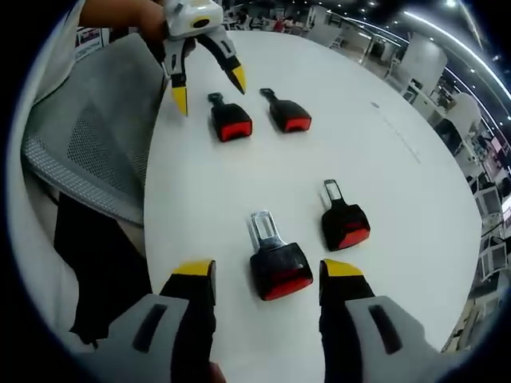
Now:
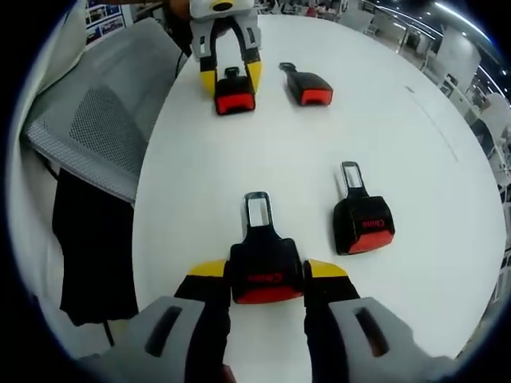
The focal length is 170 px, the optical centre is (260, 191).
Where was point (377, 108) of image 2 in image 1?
[347, 127]
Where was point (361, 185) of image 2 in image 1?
[340, 197]
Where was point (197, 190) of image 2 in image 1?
[206, 211]
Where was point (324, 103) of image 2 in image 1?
[304, 129]
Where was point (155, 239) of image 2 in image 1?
[171, 259]
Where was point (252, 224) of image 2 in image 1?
[262, 237]
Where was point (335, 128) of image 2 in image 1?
[314, 151]
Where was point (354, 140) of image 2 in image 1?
[330, 160]
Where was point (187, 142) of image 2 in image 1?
[187, 167]
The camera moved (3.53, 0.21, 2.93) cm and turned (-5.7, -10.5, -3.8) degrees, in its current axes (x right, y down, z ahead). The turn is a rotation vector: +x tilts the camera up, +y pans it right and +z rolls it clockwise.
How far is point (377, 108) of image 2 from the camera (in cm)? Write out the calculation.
In image 1: (347, 127)
Lens distortion: too large to triangulate
Depth by eye ≈ 23.3 cm
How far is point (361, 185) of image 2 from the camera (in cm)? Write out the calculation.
In image 1: (340, 197)
Lens distortion: too large to triangulate
Depth by eye ≈ 14.5 cm
